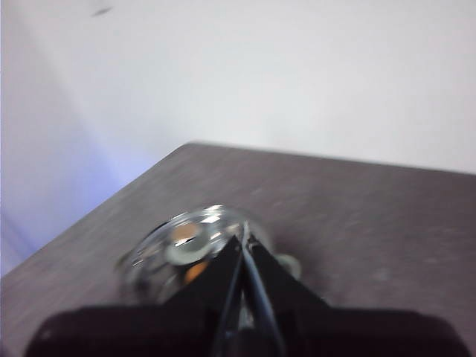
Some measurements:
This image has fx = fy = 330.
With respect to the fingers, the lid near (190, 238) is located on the left.
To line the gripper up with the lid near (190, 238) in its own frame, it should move 74 mm left and 176 mm down.
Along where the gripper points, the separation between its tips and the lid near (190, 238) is 289 mm.
